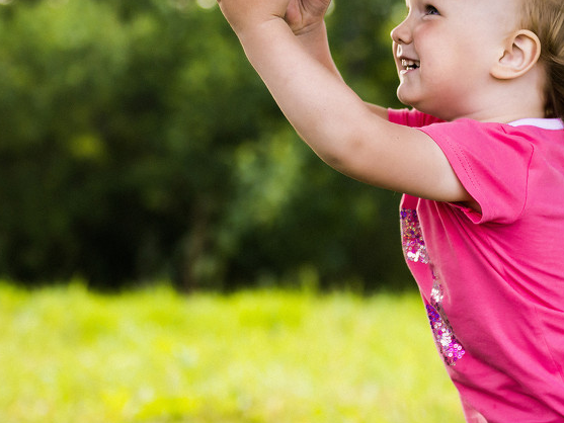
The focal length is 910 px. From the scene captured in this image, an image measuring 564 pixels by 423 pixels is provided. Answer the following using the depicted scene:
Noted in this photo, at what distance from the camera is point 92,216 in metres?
12.3

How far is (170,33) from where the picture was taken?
39.1ft

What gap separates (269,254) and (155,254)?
1.86m

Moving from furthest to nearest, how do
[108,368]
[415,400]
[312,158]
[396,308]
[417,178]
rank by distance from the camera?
1. [312,158]
2. [396,308]
3. [108,368]
4. [415,400]
5. [417,178]

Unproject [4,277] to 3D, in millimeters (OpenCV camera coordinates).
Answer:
(-3430, 806, 11965)

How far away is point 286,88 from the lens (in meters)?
1.61

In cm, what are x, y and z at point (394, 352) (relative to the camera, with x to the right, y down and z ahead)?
(68, 84, 552)

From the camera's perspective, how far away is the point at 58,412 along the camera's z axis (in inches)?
167

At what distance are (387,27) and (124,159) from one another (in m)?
3.84

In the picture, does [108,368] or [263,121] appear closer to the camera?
[108,368]

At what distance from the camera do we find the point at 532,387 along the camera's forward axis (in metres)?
1.78

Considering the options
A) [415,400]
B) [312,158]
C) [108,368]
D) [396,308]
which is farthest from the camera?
[312,158]

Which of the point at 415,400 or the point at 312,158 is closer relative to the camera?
the point at 415,400

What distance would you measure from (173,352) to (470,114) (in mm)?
4025

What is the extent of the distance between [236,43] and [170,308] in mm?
5200

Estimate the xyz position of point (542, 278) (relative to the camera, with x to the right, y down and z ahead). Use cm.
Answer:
(51, 13, 178)

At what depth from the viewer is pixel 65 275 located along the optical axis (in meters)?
12.8

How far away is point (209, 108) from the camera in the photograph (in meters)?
11.6

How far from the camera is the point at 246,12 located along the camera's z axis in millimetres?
1639

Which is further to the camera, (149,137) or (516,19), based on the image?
(149,137)

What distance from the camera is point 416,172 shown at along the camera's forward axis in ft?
5.33

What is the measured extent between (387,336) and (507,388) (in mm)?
4240

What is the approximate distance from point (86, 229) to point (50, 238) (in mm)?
617
